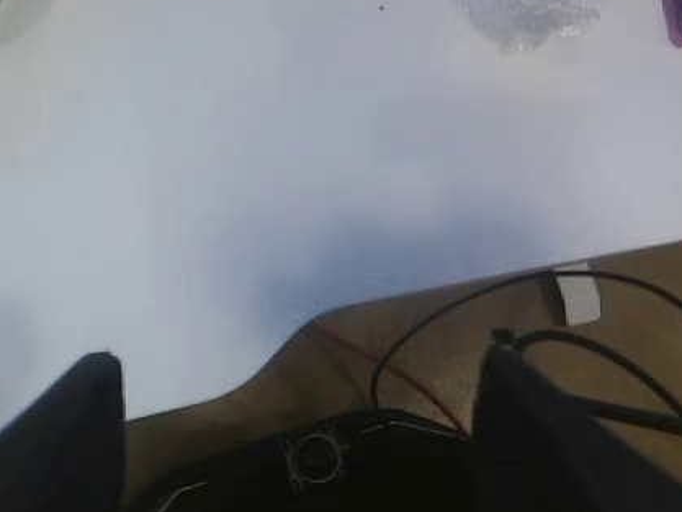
distance camera pixel (x=108, y=375)
10.7 cm
I want to know how far pixel (x=458, y=408) is from the camera.
112.3 cm
how far between pixel (x=462, y=344) and pixel (x=458, y=408)
8.7 cm
Quick sanity check: pixel (x=506, y=445) more than 20 cm out from the camera? Answer yes or no.
no
